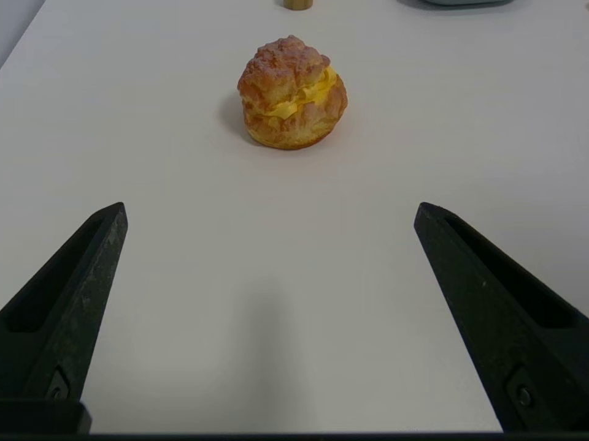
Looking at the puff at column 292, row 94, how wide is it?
7.5 centimeters
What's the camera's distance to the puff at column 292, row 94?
26.2 centimeters
